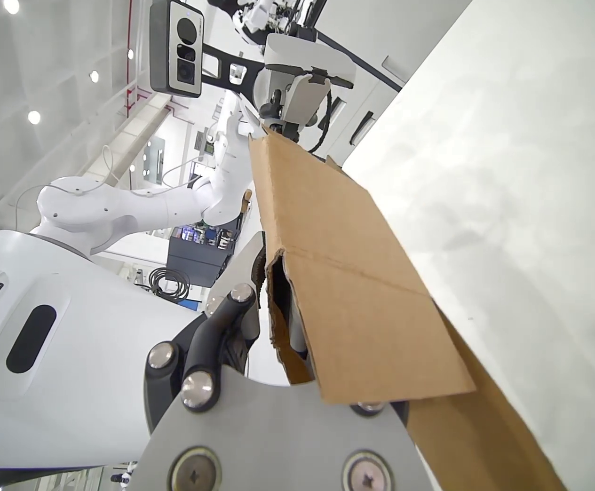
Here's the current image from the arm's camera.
distance from camera to the spot at pixel (117,193) (millimetres):
392
camera range to the spot at pixel (121,287) (millimetres):
308
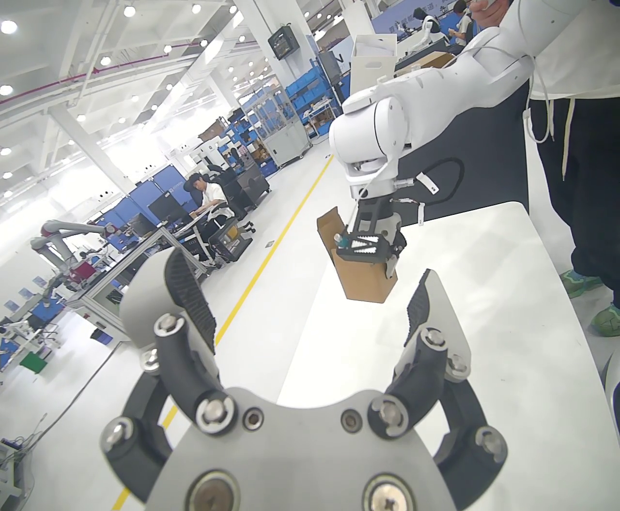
distance from camera to the carton located at (367,282) (millimetres):
431
camera range to the spot at pixel (82,395) (millimetres):
2714
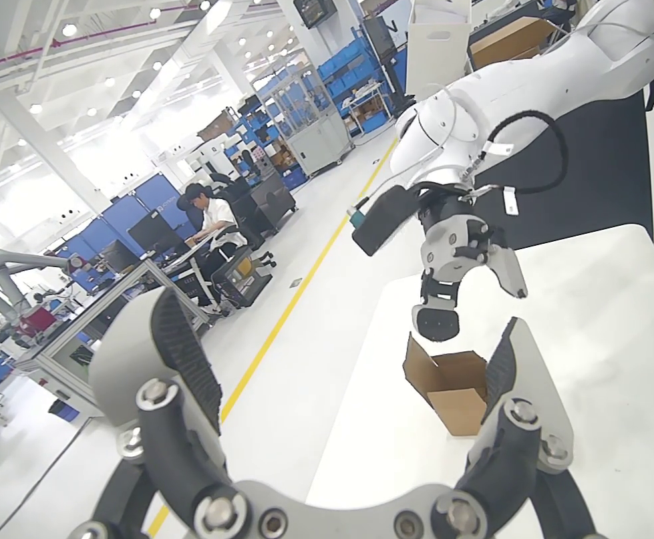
distance from camera to the spot at pixel (11,268) (millimetres):
2639
camera range to the spot at pixel (71,133) (millimetres):
6644
